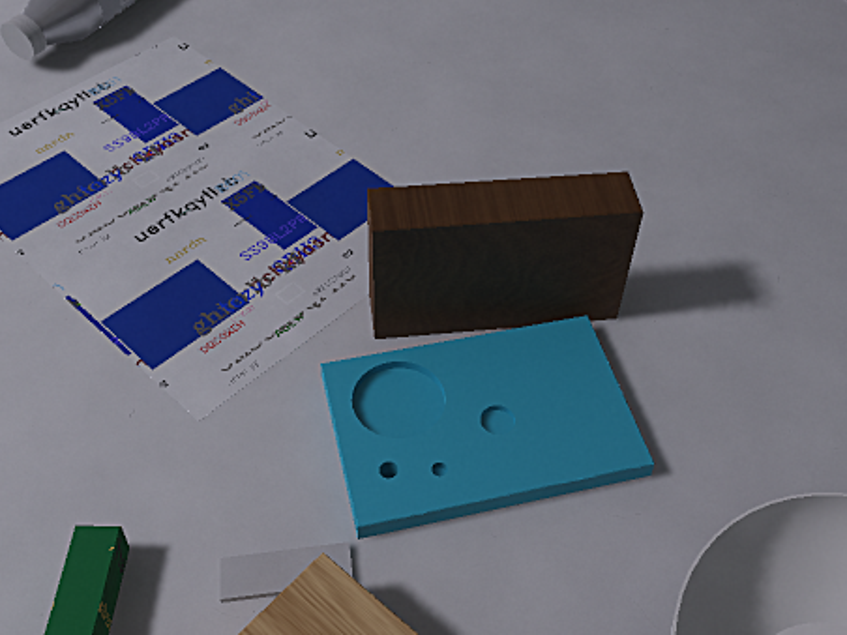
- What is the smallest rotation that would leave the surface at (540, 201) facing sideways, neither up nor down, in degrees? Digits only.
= 90
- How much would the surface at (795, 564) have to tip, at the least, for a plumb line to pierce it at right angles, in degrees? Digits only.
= 43
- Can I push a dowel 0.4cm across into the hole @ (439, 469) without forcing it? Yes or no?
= yes
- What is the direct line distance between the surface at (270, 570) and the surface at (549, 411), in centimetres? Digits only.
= 17.0
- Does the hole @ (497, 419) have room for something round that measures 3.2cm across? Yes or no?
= no
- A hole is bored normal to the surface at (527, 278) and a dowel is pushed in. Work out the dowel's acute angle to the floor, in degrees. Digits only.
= 0
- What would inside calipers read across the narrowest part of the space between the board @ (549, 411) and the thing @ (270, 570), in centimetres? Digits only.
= 0.5
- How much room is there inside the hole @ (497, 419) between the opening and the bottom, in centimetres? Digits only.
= 0.5
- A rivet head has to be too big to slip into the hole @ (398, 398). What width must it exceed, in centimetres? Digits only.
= 5.2
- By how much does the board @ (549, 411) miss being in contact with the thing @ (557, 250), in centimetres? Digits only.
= 0.4
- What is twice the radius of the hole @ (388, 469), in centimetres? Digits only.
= 1.0
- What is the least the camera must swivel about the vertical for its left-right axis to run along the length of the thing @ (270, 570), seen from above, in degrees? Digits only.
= 8
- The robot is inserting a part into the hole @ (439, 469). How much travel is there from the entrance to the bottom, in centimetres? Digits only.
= 0.5
